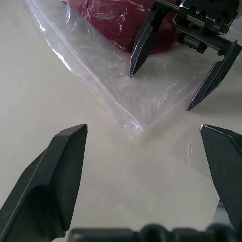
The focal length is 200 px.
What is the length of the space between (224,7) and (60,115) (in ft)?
0.555

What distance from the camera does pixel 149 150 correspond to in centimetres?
17.6

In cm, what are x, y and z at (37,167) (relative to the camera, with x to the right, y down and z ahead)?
(-2.7, 1.5, 6.6)

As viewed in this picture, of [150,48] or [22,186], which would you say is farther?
[150,48]

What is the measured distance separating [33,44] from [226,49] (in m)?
0.198

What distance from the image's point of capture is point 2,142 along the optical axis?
171 millimetres

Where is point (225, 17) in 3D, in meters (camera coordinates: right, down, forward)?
(0.088, -0.087, 0.162)

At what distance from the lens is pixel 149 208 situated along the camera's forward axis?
154mm

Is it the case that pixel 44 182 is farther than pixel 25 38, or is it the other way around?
pixel 25 38

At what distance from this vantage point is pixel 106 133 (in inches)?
7.07

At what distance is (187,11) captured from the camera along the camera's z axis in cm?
17.0

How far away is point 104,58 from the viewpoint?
0.211 m

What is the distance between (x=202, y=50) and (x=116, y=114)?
0.360ft

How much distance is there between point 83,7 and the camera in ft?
0.717

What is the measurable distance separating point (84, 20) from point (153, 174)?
0.592 ft

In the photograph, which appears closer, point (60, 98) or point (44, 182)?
point (44, 182)

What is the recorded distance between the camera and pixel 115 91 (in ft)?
0.637
